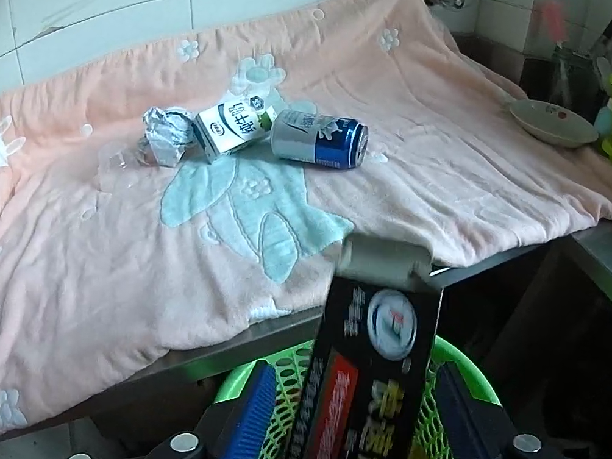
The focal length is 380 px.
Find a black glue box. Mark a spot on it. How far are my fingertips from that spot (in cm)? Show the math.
Where the fingertips would meet: at (355, 372), depth ~ 13.1 cm
Black glue box: at (347, 443), depth ~ 10.4 cm
Ahead = object depth - fingertip depth = 10.4 - 13.1 = -2.7 cm
Right of the fingertips ~ -0.2 cm
Down from the fingertips ~ 1.6 cm
Distance = sqrt(ahead**2 + right**2 + down**2) = sqrt((-2.7)**2 + (-0.2)**2 + 1.6**2) = 3.1 cm
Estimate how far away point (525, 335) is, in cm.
59.7
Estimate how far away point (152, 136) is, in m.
0.394
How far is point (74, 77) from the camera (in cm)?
42.1
